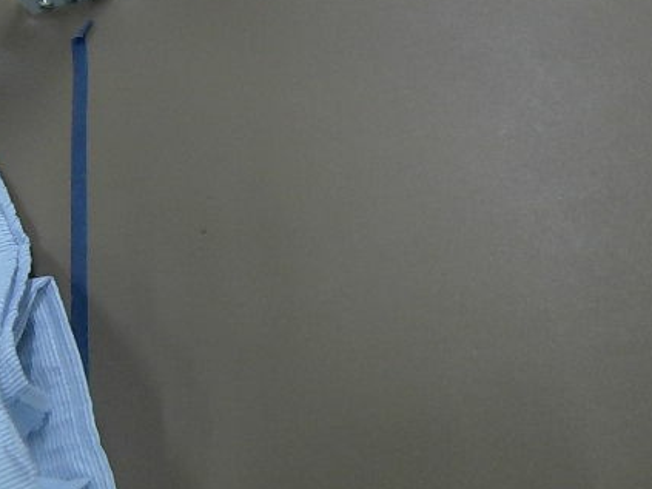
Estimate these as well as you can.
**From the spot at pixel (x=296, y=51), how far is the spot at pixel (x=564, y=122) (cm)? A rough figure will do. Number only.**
16

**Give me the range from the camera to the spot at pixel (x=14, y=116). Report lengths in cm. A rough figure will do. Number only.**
46

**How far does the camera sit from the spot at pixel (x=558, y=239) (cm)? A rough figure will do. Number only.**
35

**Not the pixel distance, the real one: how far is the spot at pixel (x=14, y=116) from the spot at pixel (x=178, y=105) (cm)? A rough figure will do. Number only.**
11

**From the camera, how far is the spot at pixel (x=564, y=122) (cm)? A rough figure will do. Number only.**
38

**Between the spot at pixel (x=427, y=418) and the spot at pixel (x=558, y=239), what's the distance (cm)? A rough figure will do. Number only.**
11

